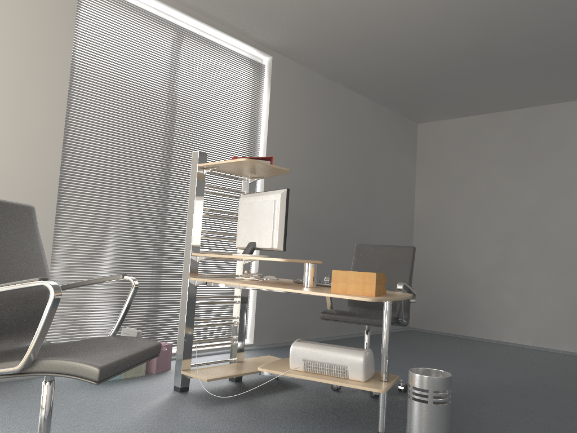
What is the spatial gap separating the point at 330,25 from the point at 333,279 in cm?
282

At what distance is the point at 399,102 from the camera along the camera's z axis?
6453 millimetres

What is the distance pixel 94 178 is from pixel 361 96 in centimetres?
368

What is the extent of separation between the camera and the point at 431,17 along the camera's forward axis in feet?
13.8

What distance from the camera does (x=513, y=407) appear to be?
3.33m

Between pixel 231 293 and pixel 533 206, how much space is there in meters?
3.95

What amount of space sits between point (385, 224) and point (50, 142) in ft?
14.5

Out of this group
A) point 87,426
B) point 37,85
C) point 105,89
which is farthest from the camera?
point 105,89

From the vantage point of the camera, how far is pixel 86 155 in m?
3.70

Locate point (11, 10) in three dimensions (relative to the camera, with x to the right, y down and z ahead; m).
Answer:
(-1.81, -1.34, 3.26)

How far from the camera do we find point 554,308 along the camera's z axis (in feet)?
19.4

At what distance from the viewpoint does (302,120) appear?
214 inches

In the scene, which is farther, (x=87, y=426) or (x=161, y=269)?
(x=161, y=269)

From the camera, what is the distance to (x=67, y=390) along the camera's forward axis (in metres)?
3.07

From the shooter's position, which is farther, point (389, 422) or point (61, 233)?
point (61, 233)

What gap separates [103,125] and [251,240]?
5.18 feet

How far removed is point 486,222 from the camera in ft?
21.5

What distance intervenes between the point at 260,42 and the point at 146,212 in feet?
6.83

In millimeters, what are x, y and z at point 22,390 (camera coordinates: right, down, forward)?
(-1609, 1051, 3020)

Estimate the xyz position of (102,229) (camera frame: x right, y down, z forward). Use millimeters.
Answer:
(-1408, 100, 3789)

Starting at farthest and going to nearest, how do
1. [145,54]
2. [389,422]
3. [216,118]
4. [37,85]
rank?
[216,118], [145,54], [37,85], [389,422]

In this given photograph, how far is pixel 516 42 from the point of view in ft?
15.0

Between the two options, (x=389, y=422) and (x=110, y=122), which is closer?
(x=389, y=422)
